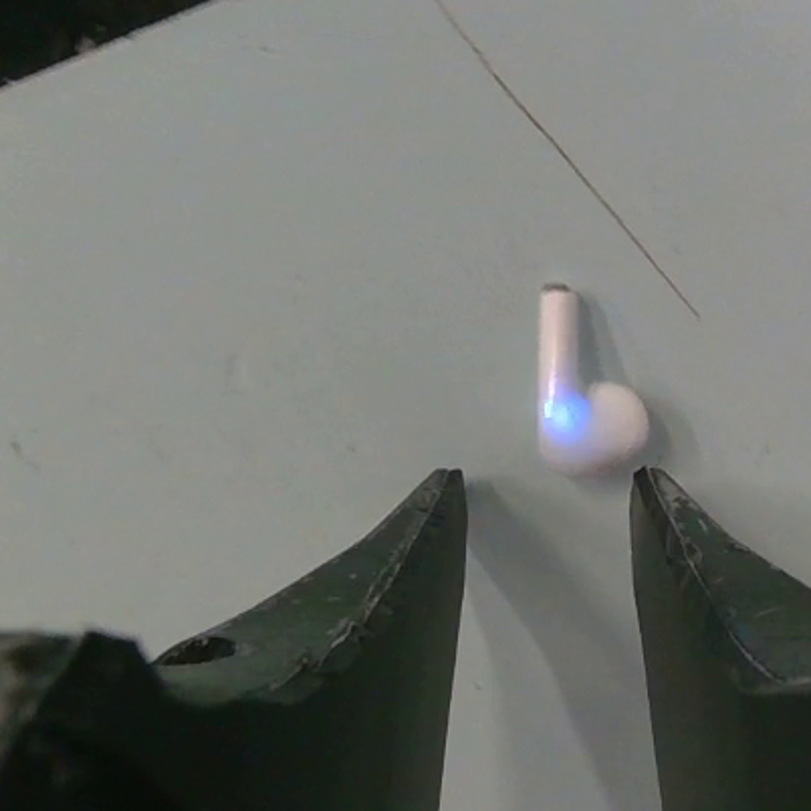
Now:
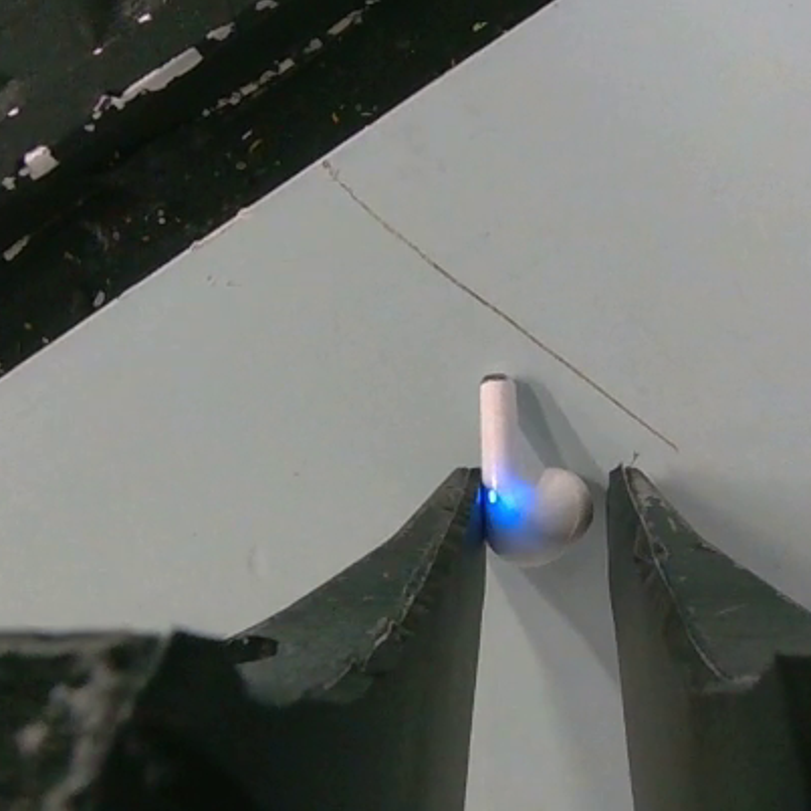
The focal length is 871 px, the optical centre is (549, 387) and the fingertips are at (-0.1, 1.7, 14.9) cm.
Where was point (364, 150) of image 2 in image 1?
out of view
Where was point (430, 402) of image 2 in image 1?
[471, 237]
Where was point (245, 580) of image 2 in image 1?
[219, 388]
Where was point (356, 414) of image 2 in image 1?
[382, 230]
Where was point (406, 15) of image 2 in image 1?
out of view
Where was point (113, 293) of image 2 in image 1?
[104, 41]
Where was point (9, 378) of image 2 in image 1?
out of view
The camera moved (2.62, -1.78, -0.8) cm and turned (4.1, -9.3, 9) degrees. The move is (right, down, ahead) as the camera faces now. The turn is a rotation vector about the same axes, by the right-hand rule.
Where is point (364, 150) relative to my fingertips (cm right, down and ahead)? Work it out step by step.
Same point in image 1: out of view, so can't triangulate
Estimated depth ≈ 14.2 cm
Right of the camera = (x − centre x) × depth / focal length = (364 − 549) × 14.2 / 871 = -3.0 cm
Down from the camera = (y − centre y) × depth / focal length = (150 − 387) × 14.2 / 871 = -3.9 cm
Offset = (right, down, depth) − fingertips = (-3.0, -3.9, 14.2) − (-0.1, 1.7, 14.9) = (-2.9, -5.6, -0.7) cm
Between the fingers? no
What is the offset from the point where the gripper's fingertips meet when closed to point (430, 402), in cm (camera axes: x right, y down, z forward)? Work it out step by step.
Same point in image 1: (471, 237)
Lens distortion: small
Without the rotation = (471, 237) rotated by (-4.1, 9.3, -9) degrees = (595, 304)
Disparity in x = 595 − 430 = 165 px
Pixels from centre = 595 − 549 = 46 px
Depth = (focal length × move right − pixels from centre × move ahead) / disparity = (871 × 2.62 − 46 × (-0.8)) / 165 = (2282.02 − (-36.8)) / 165 = 2318.82 / 165 = 14.1 cm
Right of the camera = (x − centre x) × depth / focal length = (430 − 549) × 14.1 / 871 = -1.9 cm
Down from the camera = (y − centre y) × depth / focal length = (402 − 387) × 14.1 / 871 = 0.2 cm
Offset = (right, down, depth) − fingertips = (-1.9, 0.2, 14.1) − (-0.1, 1.7, 14.9) = (-1.8, -1.5, -0.8) cm
Between the fingers? maybe
